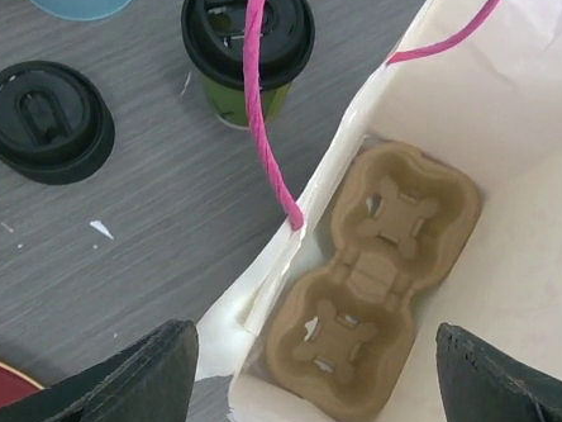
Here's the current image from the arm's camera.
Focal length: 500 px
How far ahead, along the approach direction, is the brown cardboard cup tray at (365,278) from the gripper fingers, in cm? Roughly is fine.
approx. 16 centimetres

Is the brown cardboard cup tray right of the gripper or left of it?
right

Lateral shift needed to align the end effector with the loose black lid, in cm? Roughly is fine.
left: 20 centimetres

